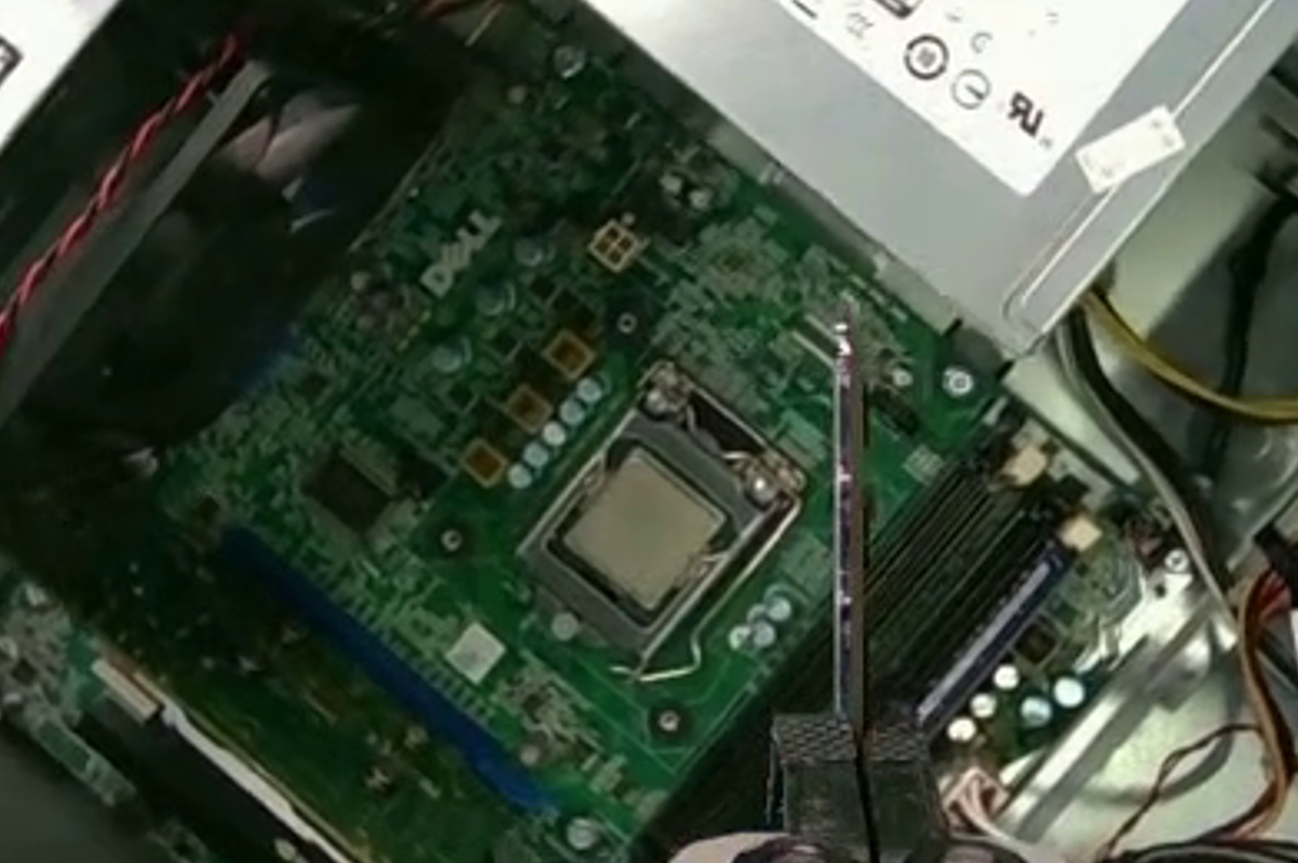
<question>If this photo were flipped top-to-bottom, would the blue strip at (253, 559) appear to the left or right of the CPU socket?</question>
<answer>left</answer>
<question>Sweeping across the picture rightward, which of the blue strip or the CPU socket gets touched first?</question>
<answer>the blue strip</answer>
